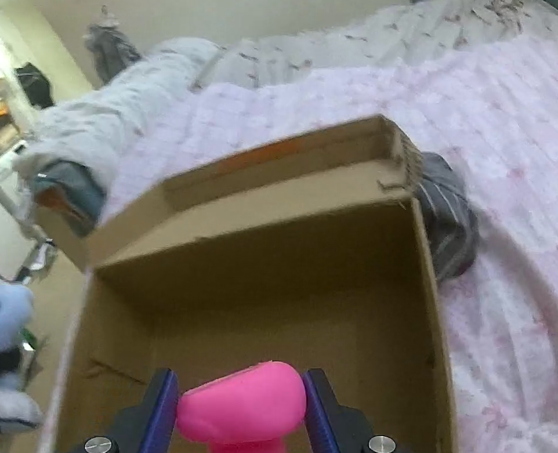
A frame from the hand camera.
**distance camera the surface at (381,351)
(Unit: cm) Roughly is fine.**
27 cm

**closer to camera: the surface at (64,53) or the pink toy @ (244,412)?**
the pink toy @ (244,412)

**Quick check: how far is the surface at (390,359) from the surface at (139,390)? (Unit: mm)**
243 mm

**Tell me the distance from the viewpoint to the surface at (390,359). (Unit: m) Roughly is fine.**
0.26 m

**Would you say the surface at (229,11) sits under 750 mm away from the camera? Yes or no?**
no

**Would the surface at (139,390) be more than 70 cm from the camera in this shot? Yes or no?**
no

